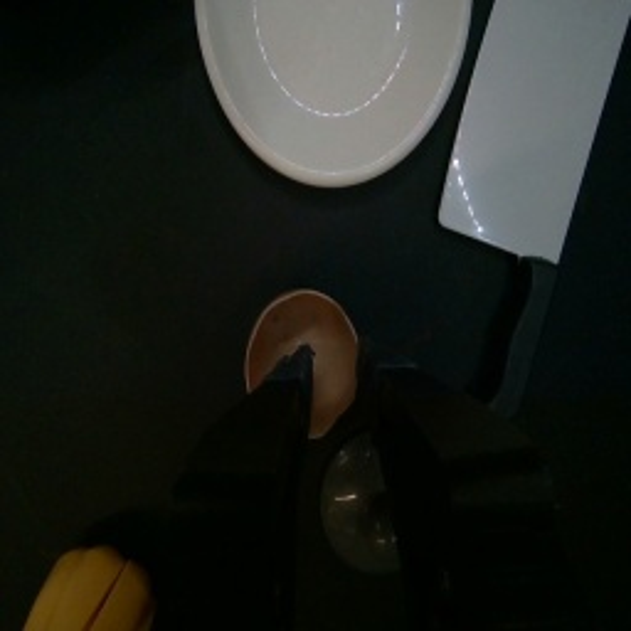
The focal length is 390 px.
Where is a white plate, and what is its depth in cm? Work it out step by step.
Position in the image: (336, 89)
Edges: (218, 93), (447, 93)
Apparent size = 447 - 218 = 229 px
Actual size: about 8.9 cm
Distance from the camera = focal length * actual size / apparent size = 390 * 8.9 / 229 = 15.2 cm
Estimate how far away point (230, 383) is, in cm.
17.3
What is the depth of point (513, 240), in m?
0.161
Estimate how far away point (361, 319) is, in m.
0.168
